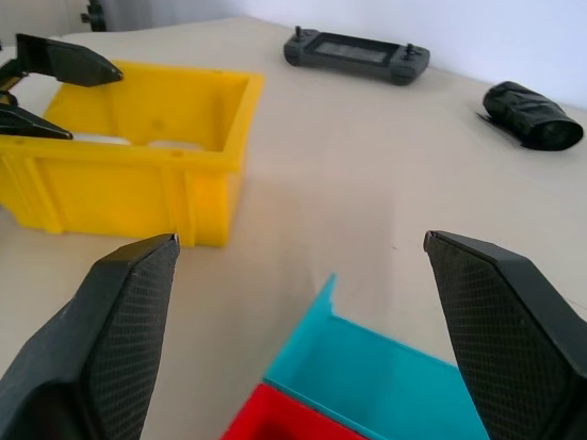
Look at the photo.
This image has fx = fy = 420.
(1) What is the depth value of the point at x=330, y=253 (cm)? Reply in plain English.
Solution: I'd say 29.0 cm.
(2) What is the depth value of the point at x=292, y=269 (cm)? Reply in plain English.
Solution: I'd say 27.5 cm.
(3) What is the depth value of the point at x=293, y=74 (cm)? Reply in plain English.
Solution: I'd say 60.3 cm.
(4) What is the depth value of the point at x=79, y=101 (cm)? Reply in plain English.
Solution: I'd say 31.0 cm.
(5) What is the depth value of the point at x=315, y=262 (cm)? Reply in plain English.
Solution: I'd say 28.2 cm.
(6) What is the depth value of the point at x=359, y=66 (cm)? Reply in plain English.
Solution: I'd say 59.6 cm.
